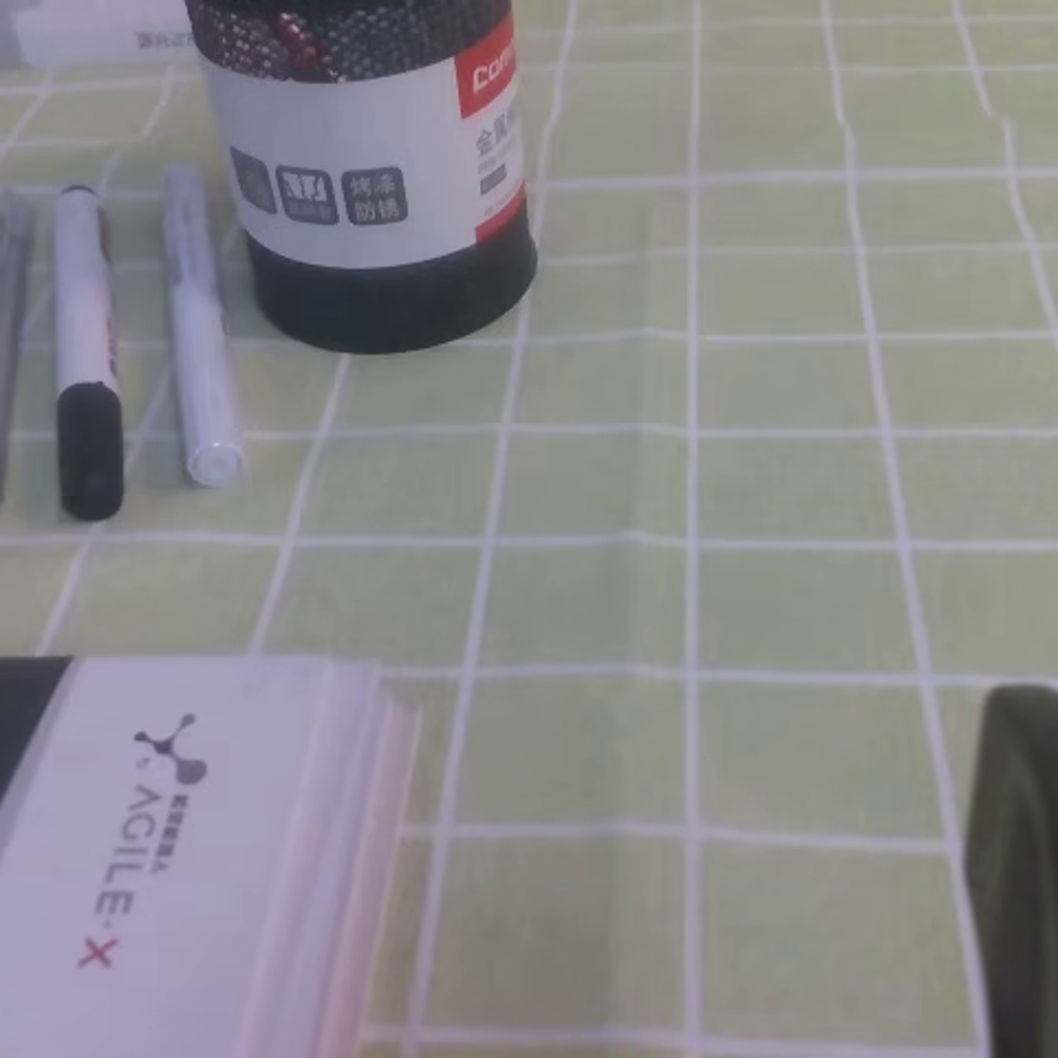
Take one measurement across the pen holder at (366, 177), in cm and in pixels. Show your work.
Real size ≈ 7.5 cm
Edges: (232, 182), (524, 152)
Apparent size = √((524 − 232)² + (182 − 152)²) = 294 px
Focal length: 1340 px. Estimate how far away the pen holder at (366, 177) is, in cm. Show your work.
Depth = focal length × real size / apparent size = 1340 × 7.5 / 294 = 34.2 cm
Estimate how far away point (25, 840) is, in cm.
24.2
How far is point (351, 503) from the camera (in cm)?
31.9
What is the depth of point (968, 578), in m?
0.290
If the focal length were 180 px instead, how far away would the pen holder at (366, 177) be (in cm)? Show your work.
Depth = focal length × real size / apparent size = 180 × 7.5 / 294 = 4.6 cm
